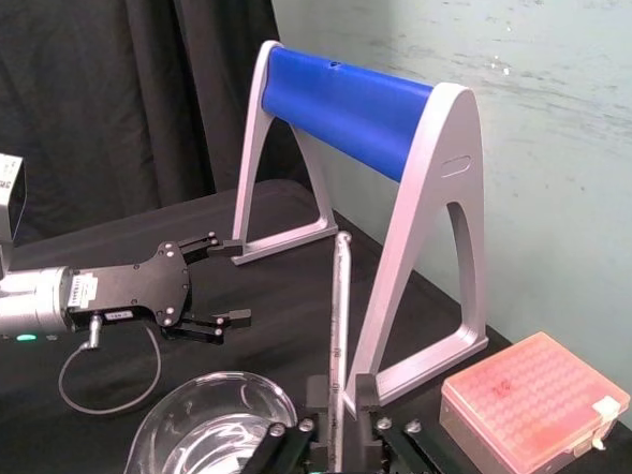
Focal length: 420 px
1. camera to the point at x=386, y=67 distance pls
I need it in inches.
Roughly 35.1 inches.
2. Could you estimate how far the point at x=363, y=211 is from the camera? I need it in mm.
Roughly 1165 millimeters.
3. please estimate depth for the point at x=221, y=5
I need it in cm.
Roughly 82.1 centimeters.
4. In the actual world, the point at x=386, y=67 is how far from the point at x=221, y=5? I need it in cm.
Roughly 35.4 centimeters.
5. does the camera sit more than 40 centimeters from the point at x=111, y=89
Yes.
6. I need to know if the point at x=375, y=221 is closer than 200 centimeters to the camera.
Yes.
